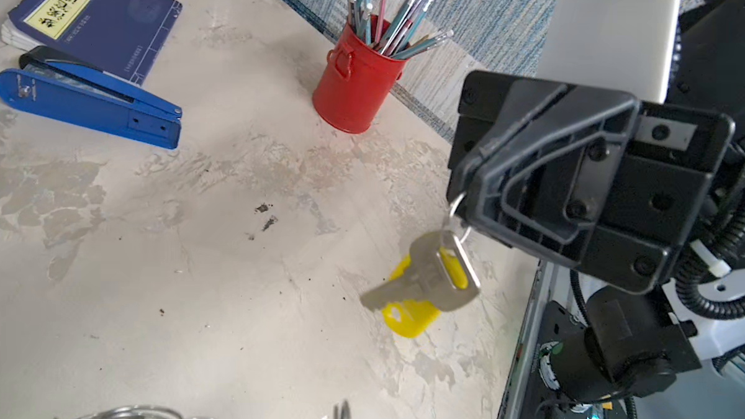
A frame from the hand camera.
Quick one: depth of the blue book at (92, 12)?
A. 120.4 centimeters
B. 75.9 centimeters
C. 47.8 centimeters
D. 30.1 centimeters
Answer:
C
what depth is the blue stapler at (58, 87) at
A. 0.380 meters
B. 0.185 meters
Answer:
A
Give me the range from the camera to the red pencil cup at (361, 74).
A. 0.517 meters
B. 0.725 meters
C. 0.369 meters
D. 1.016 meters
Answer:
A
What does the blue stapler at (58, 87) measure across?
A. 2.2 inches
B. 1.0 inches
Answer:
A
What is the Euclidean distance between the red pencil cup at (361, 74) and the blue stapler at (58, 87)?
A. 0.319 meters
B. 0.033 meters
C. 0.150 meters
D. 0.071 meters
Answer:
A
